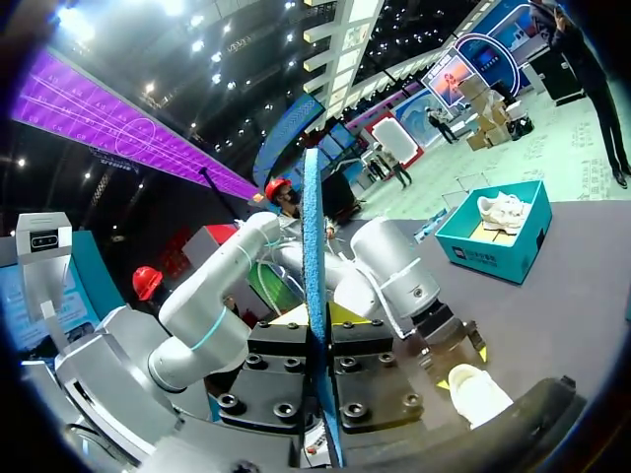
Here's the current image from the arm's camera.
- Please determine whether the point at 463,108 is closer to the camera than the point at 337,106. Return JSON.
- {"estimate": true}
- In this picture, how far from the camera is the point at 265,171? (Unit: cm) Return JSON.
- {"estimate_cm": 814}
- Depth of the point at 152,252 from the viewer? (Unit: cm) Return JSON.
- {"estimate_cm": 542}
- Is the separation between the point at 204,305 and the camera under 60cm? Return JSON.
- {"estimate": true}
